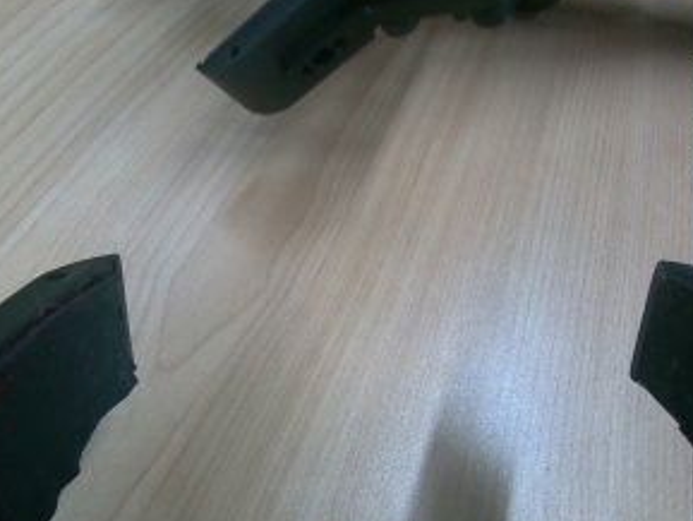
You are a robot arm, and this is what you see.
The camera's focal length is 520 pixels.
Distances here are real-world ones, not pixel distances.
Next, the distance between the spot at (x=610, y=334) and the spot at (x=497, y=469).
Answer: Best guess: 2.0 inches.
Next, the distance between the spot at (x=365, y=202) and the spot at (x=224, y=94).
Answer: Best guess: 2.4 inches.
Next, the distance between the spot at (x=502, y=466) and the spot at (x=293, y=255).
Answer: Best guess: 2.9 inches.
